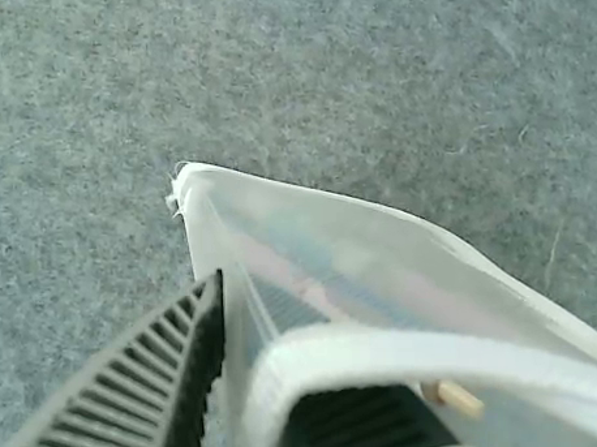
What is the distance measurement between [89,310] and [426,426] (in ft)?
0.64

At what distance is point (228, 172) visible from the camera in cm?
27.4

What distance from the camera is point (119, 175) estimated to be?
0.872ft

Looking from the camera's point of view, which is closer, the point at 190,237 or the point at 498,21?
the point at 190,237

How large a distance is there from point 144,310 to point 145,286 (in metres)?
0.01

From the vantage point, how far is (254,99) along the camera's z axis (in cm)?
28.2

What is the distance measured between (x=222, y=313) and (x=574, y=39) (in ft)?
0.85

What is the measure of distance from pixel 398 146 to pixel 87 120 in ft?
0.48

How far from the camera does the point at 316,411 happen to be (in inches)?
3.83

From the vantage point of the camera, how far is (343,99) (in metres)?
0.29

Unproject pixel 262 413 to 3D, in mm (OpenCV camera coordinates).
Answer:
(-6, 33, 102)

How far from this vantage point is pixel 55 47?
0.27m

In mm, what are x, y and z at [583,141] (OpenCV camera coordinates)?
(142, -41, 297)

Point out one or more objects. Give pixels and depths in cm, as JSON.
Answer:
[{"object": "pouch", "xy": [394, 262], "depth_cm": 25.2}]

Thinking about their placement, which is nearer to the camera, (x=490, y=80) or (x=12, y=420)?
(x=12, y=420)

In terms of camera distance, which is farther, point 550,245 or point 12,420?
point 550,245

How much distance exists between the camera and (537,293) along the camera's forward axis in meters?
0.28

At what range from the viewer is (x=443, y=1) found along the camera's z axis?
0.30 metres
